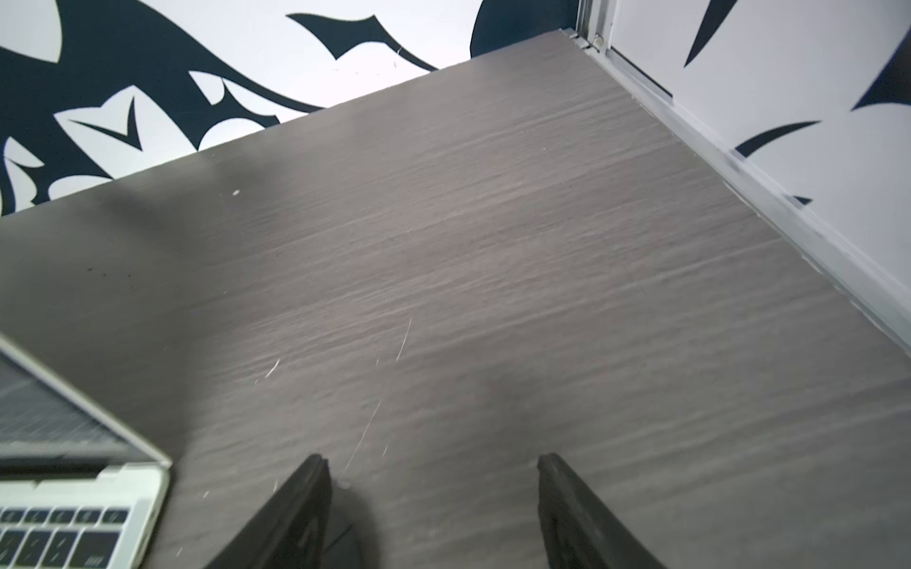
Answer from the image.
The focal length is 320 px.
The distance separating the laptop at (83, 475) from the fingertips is 24.1cm.
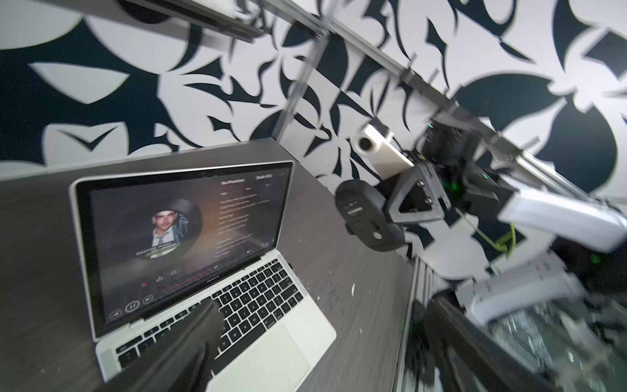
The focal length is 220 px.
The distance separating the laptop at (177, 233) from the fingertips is 28.4cm.
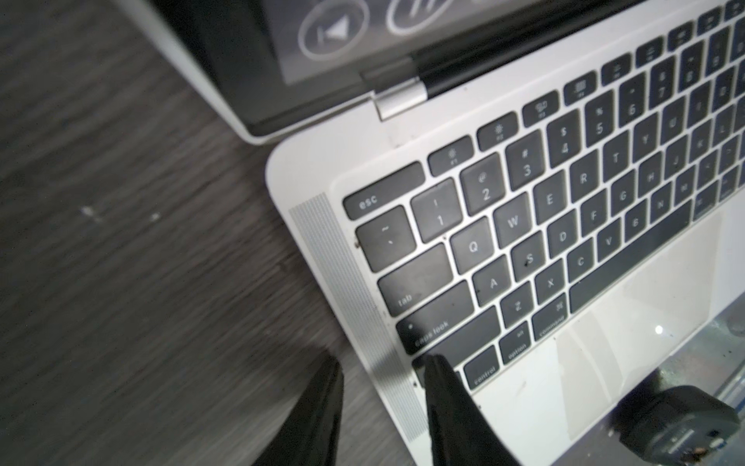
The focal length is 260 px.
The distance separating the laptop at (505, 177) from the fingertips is 8.0cm.
